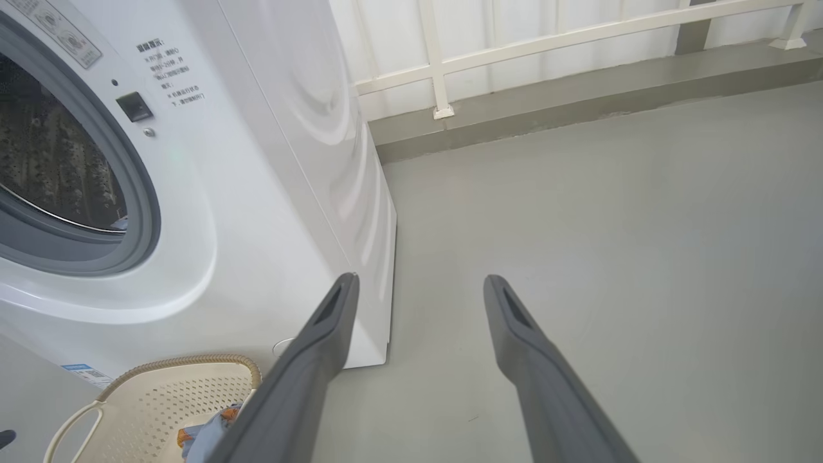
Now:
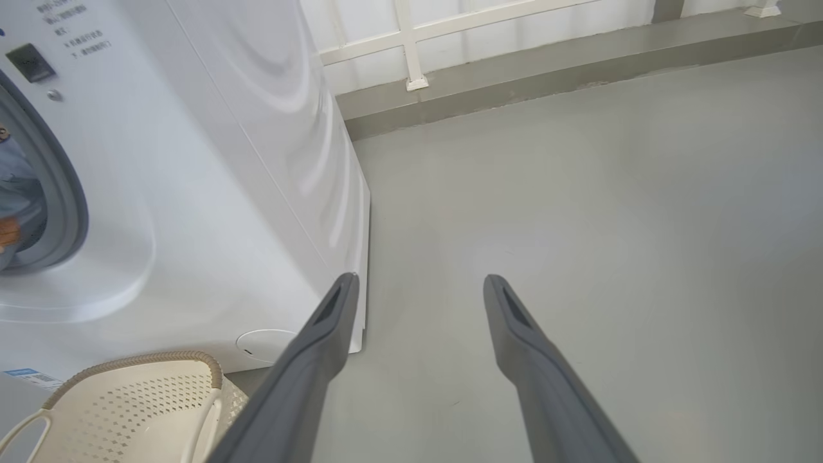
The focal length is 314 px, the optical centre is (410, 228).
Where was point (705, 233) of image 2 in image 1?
[725, 264]
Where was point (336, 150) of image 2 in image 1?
[369, 174]
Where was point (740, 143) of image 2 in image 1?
[763, 175]
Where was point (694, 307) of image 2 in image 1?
[712, 336]
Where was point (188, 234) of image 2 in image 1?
[245, 249]
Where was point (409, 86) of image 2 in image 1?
[436, 115]
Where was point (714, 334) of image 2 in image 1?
[732, 364]
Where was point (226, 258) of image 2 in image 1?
[274, 271]
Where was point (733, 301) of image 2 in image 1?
[753, 332]
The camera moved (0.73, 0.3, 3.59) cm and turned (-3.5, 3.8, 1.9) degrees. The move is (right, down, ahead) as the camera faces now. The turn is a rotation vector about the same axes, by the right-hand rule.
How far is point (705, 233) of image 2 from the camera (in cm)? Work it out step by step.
In image 1: (725, 264)
Lens distortion: too large to triangulate
Depth ≈ 46.8 cm
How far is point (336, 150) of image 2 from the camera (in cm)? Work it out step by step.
In image 1: (369, 174)
Lens distortion: small
With the camera's turn undone = (369, 174) rotated by (3.5, -3.8, -1.9) degrees = (345, 155)
Shift in x = 345 - 336 = 9 px, too small to triangulate
Depth ≈ 53.5 cm
